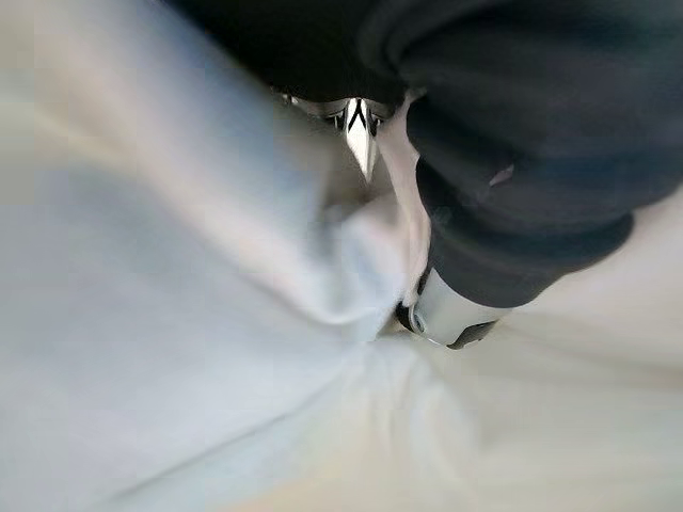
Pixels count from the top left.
(1) What's the z-distance of the point at <560, 141> from the camera? Tell me briefly.
Solution: Somewhere near 5.8 centimeters.
(2) How far is the point at <561, 229> from where the picture was taken? Answer in a sentence.
Solution: That's 7.7 centimeters.
(3) Is it the case that the point at <229, 61> is closer to the camera than the point at <529, 99>? (Y/N)
Solution: N.
(4) What is the depth separation between the point at <444, 105> and the point at <114, 85>, the farther of the two? Tell me briefly.
Solution: Close to 2.6 centimeters.
(5) Looking at this photo, what's the depth of the point at <504, 162>? Tell me briefly.
Solution: Around 6.6 centimeters.
(6) what is distance between the point at <444, 105> and the point at <560, 141>
Tell me briefly.
Solution: Looks like 2.1 centimeters.
(7) Estimate the real-world distance between the point at <114, 85> and the point at <529, 99>. Tell me briefly.
Solution: Close to 10.1 centimeters.
